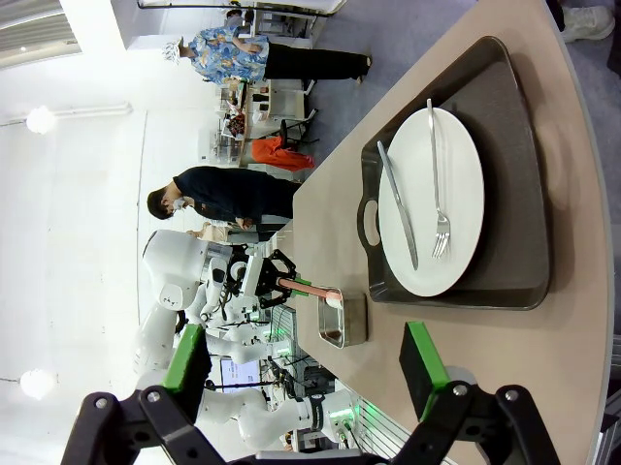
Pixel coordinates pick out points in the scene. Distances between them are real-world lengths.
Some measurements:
Pixel column 289, row 132 and pixel column 495, row 27 sit about 3.94 m from each other.
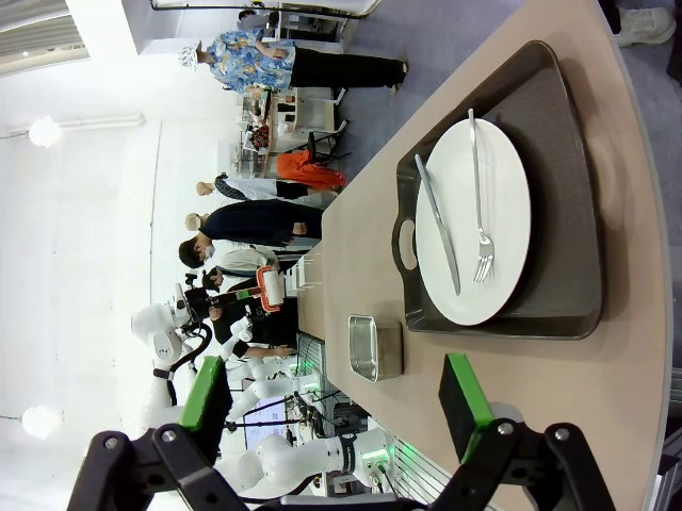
Pixel column 590, row 437 and pixel column 179, row 15 sit about 4.44 m from each other.
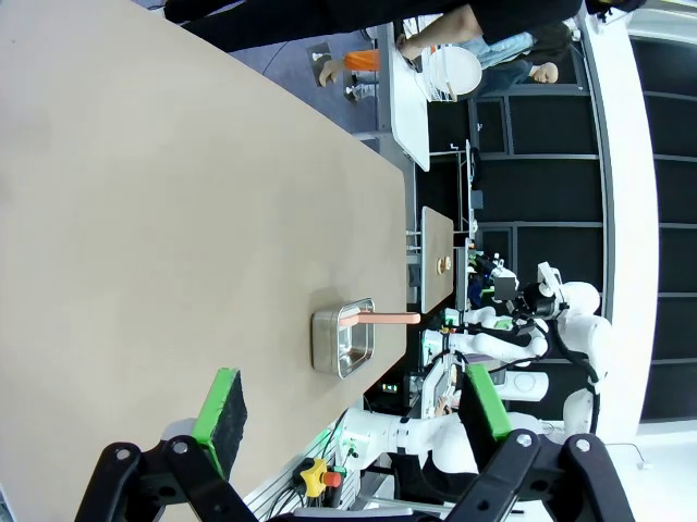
Pixel column 685, row 249 and pixel column 442, row 160 sit about 3.21 m from each other.
